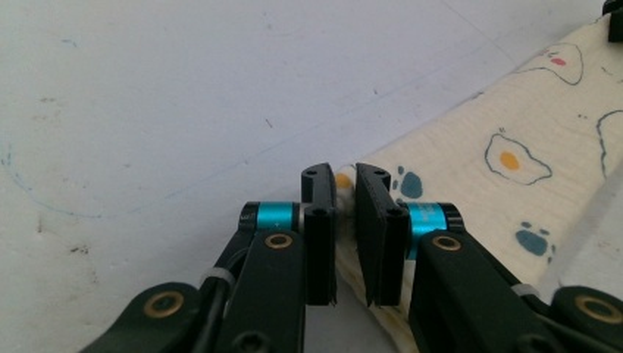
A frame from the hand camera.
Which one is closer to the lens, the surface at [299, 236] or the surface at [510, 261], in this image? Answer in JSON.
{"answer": "surface at [299, 236]"}
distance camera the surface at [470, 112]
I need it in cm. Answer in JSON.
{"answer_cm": 15.4}
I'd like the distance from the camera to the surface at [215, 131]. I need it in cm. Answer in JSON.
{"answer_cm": 13.8}
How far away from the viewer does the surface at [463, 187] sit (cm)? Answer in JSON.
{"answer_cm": 11.8}
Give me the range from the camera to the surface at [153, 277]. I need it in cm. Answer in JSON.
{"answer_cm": 10.3}
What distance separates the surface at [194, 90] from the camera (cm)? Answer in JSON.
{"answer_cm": 14.7}
